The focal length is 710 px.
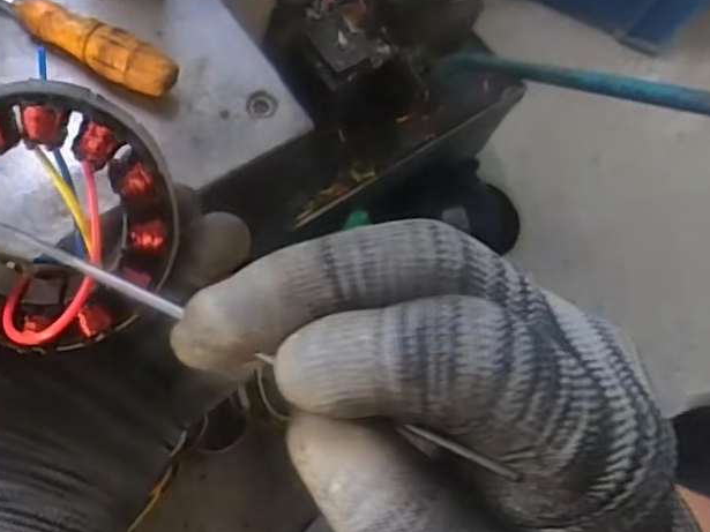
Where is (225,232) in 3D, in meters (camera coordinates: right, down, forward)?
(-0.045, -0.011, 0.237)

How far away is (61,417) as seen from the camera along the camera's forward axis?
0.774 ft

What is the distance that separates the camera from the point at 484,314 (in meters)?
0.15

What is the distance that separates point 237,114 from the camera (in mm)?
431

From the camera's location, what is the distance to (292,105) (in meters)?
0.44

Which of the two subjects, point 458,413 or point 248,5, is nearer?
point 458,413

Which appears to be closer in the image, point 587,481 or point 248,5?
point 587,481

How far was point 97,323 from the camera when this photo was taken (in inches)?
9.00

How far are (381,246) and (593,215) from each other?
82.2 cm

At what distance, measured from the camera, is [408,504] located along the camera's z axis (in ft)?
0.51

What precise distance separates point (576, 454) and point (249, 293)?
73mm

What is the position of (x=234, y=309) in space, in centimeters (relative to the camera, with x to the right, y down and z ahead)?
(-2.8, 1.0, 16.2)

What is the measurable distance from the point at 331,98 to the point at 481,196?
23.2 centimetres

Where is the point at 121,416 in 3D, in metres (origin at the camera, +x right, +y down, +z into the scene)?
(-0.088, 0.056, 0.257)

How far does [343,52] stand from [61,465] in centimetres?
41.1

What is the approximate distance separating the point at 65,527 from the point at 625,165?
2.801 feet

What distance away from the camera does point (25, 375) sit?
230 mm

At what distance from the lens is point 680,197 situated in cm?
94.6

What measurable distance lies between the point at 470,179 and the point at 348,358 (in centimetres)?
60.6

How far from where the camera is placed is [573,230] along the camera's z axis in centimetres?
94.1
